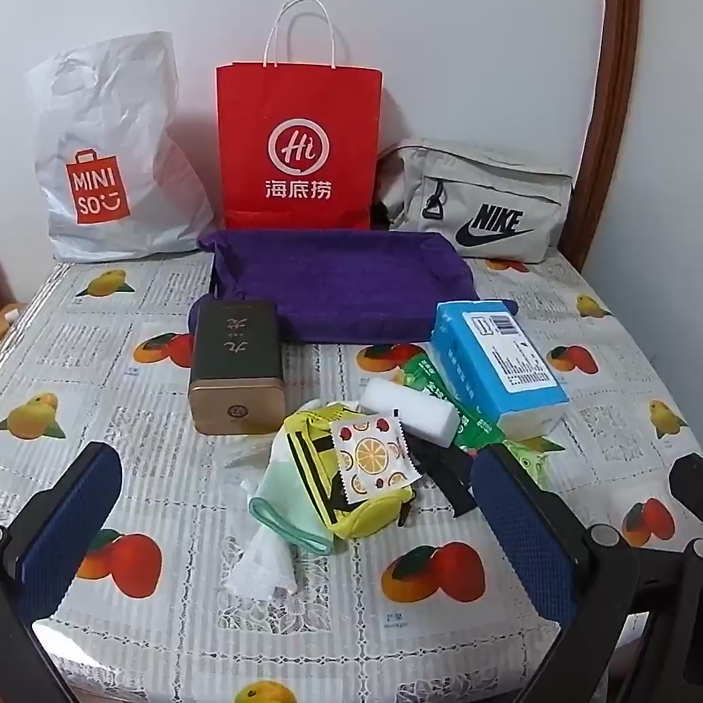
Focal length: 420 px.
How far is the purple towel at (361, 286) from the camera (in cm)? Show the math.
Real size ~ 34.0 cm
Endpoints: (211, 283), (475, 290)
Size in pixels = sqrt((475 - 211)**2 + (290 - 283)**2) = 264 px
Distance from the camera = focal length * real size / size in pixels = 420 * 34.0 / 264 = 54.1 cm
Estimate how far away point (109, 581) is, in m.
0.245
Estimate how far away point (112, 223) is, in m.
0.520
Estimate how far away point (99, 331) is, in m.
0.467
